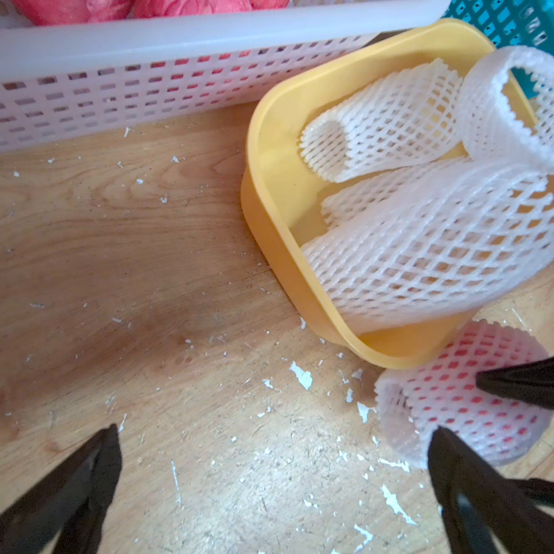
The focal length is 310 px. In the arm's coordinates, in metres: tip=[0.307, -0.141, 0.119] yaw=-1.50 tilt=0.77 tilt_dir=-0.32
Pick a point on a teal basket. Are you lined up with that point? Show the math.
Teal basket: at (514, 21)
Where the gripper would land, going straight down: (216, 395)
Offset right in the image ≈ 0.202 m
Offset up in the image ≈ 0.252 m
Image right, in the arm's axes = (cos(yaw), sin(yaw)) = (cos(-1.50), sin(-1.50)) = (0.071, -0.997)
Image up, in the arm's axes = (-sin(yaw), cos(yaw)) = (0.997, 0.071)
Move = offset right × image right + offset up × image up = 0.202 × (0.071, -0.997) + 0.252 × (0.997, 0.071) = (0.266, -0.184) m
Goal = tip + move = (0.307, -0.141) + (0.266, -0.184) = (0.573, -0.325) m
Distance to move = √(0.266² + (-0.184)²) = 0.323 m
Lined up (within 0.02 m)? 0.323 ≥ 0.02, so no
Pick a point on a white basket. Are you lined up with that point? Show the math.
White basket: at (37, 100)
Where the gripper would land, going straight down: (216, 395)
Offset right in the image ≈ -0.090 m
Offset up in the image ≈ 0.119 m
Image right, in the arm's axes = (cos(yaw), sin(yaw)) = (cos(-1.50), sin(-1.50)) = (0.071, -0.997)
Image up, in the arm's axes = (-sin(yaw), cos(yaw)) = (0.997, 0.071)
Move = offset right × image right + offset up × image up = -0.090 × (0.071, -0.997) + 0.119 × (0.997, 0.071) = (0.112, 0.098) m
Goal = tip + move = (0.307, -0.141) + (0.112, 0.098) = (0.419, -0.043) m
Distance to move = √(0.112² + 0.098²) = 0.149 m
Lined up (within 0.02 m)? 0.149 ≥ 0.02, so no
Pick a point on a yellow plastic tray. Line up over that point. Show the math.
Yellow plastic tray: at (283, 191)
Where the gripper would land, going straight down: (216, 395)
Offset right in the image ≈ 0.041 m
Offset up in the image ≈ 0.129 m
Image right, in the arm's axes = (cos(yaw), sin(yaw)) = (cos(-1.50), sin(-1.50)) = (0.071, -0.997)
Image up, in the arm's axes = (-sin(yaw), cos(yaw)) = (0.997, 0.071)
Move = offset right × image right + offset up × image up = 0.041 × (0.071, -0.997) + 0.129 × (0.997, 0.071) = (0.132, -0.032) m
Goal = tip + move = (0.307, -0.141) + (0.132, -0.032) = (0.439, -0.173) m
Distance to move = √(0.132² + (-0.032)²) = 0.136 m
Lined up to begin with (within 0.02 m)? 0.136 ≥ 0.02, so no
